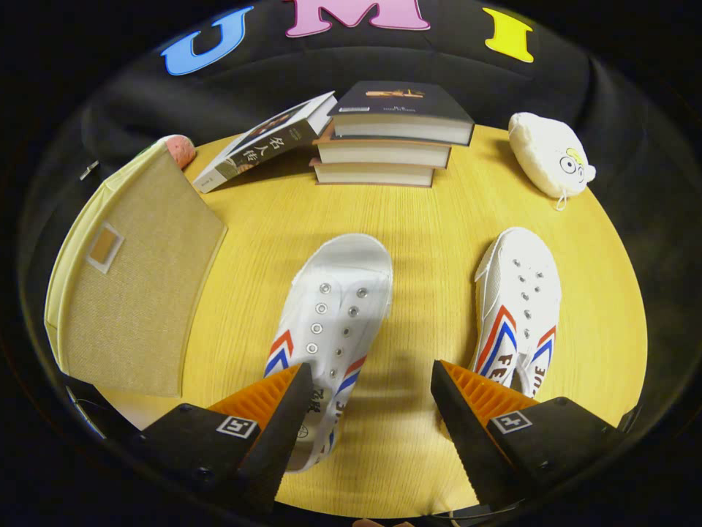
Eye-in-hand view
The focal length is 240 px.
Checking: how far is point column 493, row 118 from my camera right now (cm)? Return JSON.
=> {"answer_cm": 51}
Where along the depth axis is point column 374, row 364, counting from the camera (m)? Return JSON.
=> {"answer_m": 0.21}
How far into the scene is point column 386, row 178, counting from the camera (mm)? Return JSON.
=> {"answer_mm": 315}
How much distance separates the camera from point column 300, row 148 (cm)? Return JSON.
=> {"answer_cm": 40}
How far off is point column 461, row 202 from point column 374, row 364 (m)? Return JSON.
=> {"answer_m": 0.26}
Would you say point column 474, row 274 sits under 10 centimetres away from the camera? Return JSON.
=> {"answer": false}
